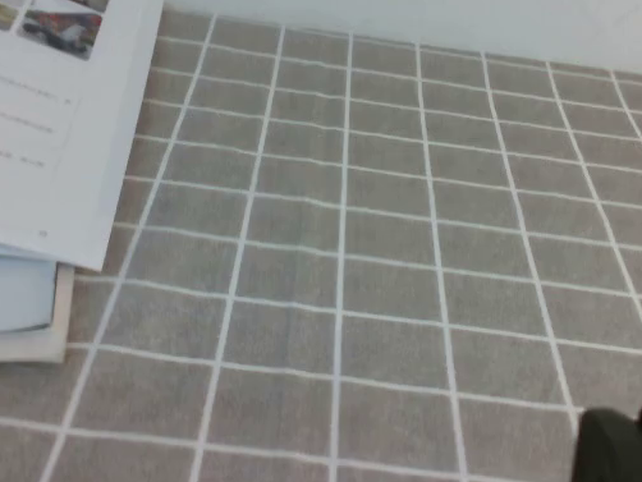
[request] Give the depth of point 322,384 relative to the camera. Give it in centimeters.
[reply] 31.0 centimeters
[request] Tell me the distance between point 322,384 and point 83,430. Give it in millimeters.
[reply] 92 millimeters
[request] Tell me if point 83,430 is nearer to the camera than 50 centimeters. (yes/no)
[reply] Yes
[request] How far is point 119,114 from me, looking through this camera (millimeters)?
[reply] 411 millimeters
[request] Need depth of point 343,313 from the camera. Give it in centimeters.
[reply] 34.3 centimeters
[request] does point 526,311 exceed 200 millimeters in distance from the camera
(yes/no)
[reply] Yes
